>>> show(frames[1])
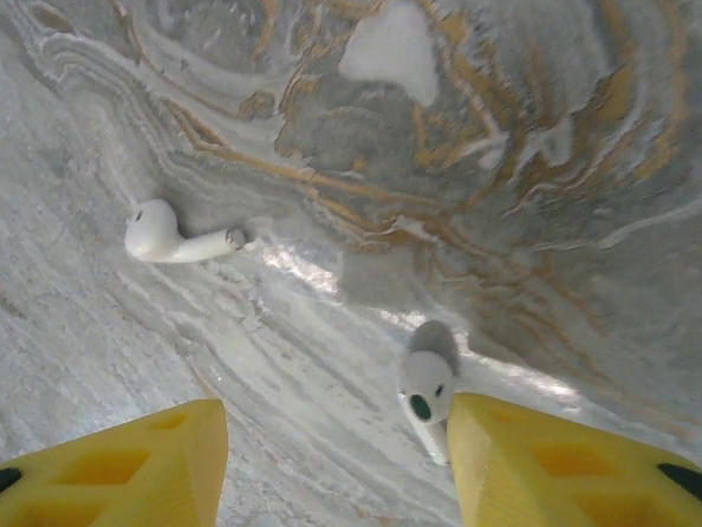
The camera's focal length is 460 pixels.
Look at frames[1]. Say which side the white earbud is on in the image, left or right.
left
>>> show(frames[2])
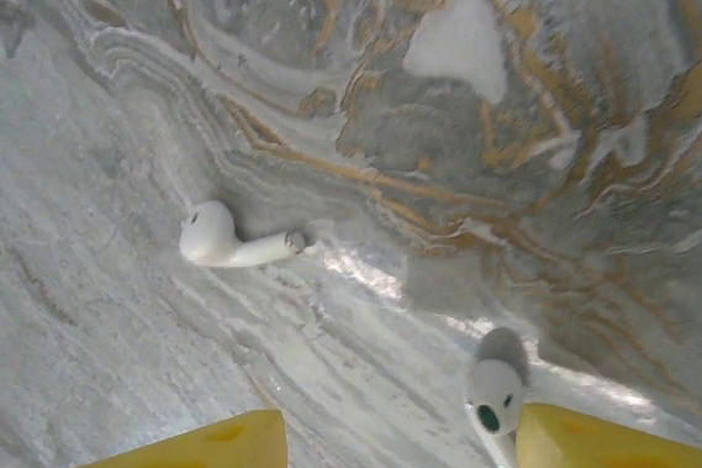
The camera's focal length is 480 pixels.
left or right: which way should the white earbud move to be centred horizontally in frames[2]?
right
